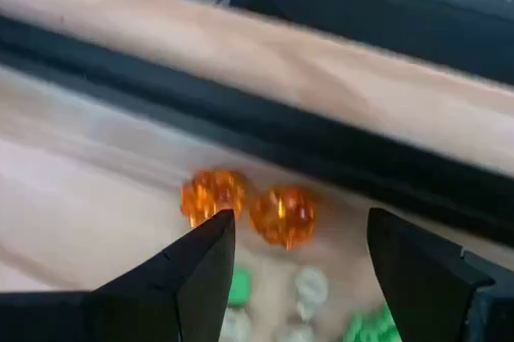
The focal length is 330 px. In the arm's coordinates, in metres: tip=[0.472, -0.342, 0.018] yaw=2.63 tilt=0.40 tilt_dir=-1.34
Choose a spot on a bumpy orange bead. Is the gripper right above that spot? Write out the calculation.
Bumpy orange bead: at (283, 210)
Going straight down, the gripper lands at: (310, 216)
Gap right in the image ~ -0.010 m
Gap up in the image ~ 0.003 m
Image right, in the arm's axes = (cos(yaw), sin(yaw)) = (cos(2.63), sin(2.63)) = (-0.872, 0.490)
Image up, in the arm's axes = (-sin(yaw), cos(yaw)) = (-0.490, -0.872)
Move = gap right * image right + gap up * image up = -0.010 * (-0.872, 0.490) + 0.003 * (-0.490, -0.872) = (0.007, -0.008) m
Goal = tip + move = (0.472, -0.342) + (0.007, -0.008) = (0.479, -0.350) m
Length of the move = sqrt(0.007**2 + (-0.008)**2) = 0.011 m
Lined up (within 0.02 m)? 0.011 < 0.02, so yes
